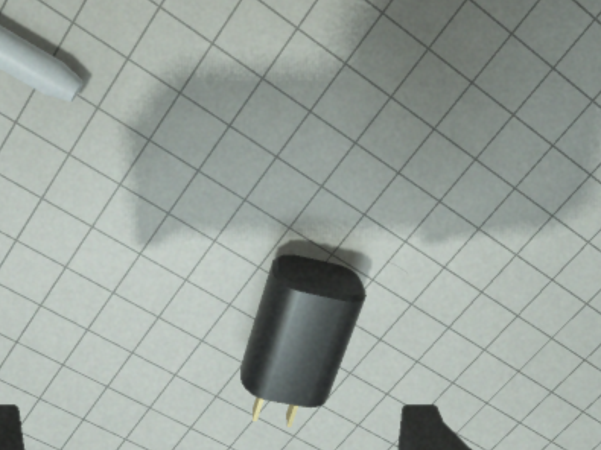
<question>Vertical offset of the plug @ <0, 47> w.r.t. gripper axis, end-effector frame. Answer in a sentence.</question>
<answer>I'd say 0.079 meters up.</answer>
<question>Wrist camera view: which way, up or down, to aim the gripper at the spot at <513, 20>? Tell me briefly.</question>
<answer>Up from the camera's view.</answer>
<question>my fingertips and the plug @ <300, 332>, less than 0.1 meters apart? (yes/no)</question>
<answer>Yes.</answer>
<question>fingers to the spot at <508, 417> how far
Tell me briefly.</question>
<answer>About 0.152 meters from the spot at <508, 417>.</answer>
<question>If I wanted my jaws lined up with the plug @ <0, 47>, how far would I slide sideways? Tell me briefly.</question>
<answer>About 0.060 meters to the left.</answer>
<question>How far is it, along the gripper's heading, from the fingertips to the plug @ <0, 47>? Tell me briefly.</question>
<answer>About 0.060 meters along the axis.</answer>
